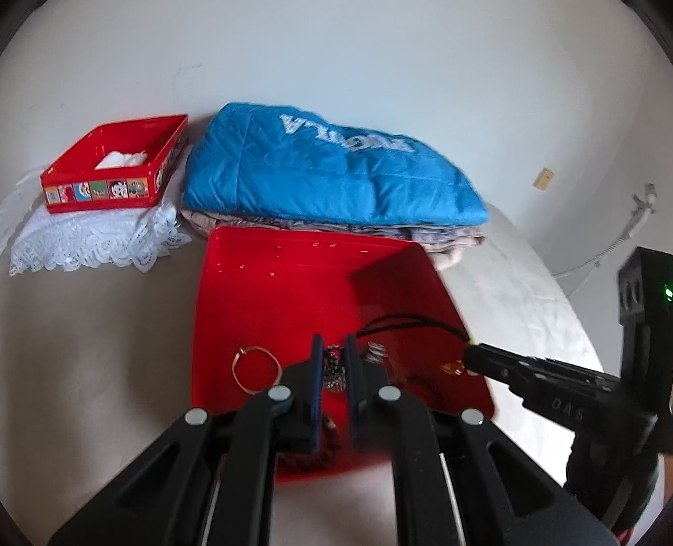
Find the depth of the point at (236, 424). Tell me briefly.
Estimated at 0.062 m.

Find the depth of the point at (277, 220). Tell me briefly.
Estimated at 0.327 m.

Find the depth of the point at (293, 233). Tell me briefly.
Estimated at 0.281 m.

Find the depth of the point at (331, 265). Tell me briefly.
Estimated at 0.333 m.

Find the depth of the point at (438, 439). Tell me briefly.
Estimated at 0.064 m.

